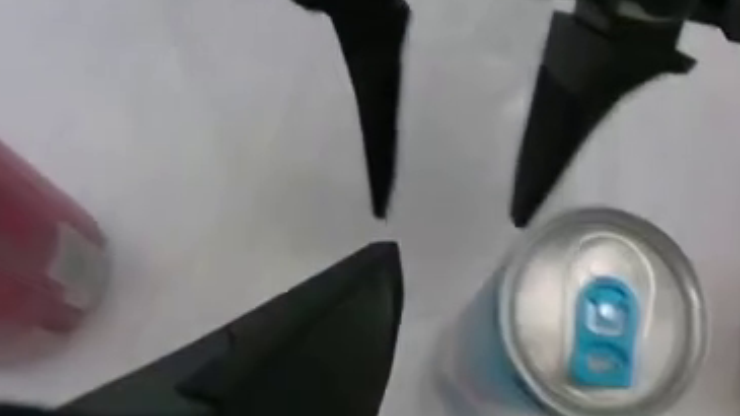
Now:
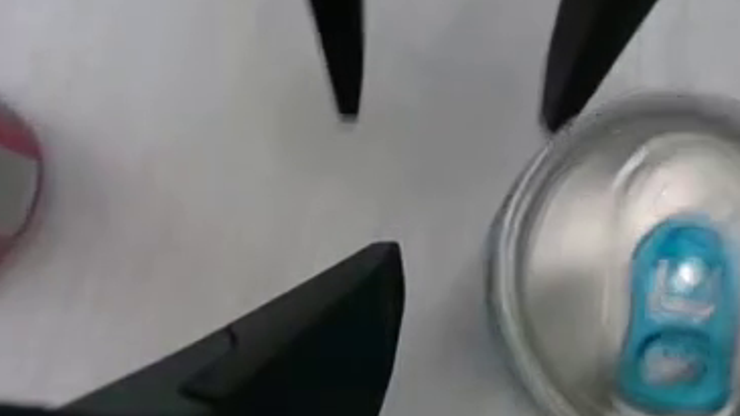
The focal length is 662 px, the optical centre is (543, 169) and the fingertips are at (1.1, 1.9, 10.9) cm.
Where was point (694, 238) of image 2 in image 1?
[609, 291]
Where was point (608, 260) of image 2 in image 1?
[563, 302]
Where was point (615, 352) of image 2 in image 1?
[568, 356]
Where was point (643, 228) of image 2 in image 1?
[582, 284]
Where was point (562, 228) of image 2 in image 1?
[537, 282]
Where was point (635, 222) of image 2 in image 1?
[577, 281]
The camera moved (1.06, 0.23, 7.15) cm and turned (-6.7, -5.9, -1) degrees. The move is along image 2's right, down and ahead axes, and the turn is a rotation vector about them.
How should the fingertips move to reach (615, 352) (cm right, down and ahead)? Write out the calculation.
Same point in image 1: (568, 356)
Lens distortion: small
With the camera's turn undone = (568, 356) rotated by (6.7, 5.9, 1) degrees = (633, 277)
Parallax in y = 277 - 352 = -75 px
Pixels from centre = 277 - 169 = 108 px
Depth = (focal length * move down - pixels from centre * move ahead) / parallax = (662 * 0.23 - 108 * 7.15) / (-75) = (152.26 - 772.2) / (-75) = -619.94 / (-75) = 8.3 cm
Right of the camera = (x - centre x) * depth / focal length = (615 - 543) * 8.3 / 662 = 0.9 cm
Down from the camera = (y - centre y) * depth / focal length = (352 - 169) * 8.3 / 662 = 2.3 cm
Offset = (right, down, depth) - fingertips = (0.9, 2.3, 8.3) - (1.1, 1.9, 10.9) = (-0.2, 0.4, -2.6) cm
Would closing now pinch that exact spot? maybe
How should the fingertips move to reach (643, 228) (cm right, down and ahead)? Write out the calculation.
Same point in image 1: (582, 284)
Lens distortion: small, but the point shifts too little to triangulate reliably
Depth ≈ 9.5 cm
Right of the camera = (x - centre x) * depth / focal length = (643 - 543) * 9.5 / 662 = 1.4 cm
Down from the camera = (y - centre y) * depth / focal length = (228 - 169) * 9.5 / 662 = 0.8 cm
Offset = (right, down, depth) - fingertips = (1.4, 0.8, 9.5) - (1.1, 1.9, 10.9) = (0.3, -1.1, -1.4) cm
Would closing now pinch that exact spot? maybe
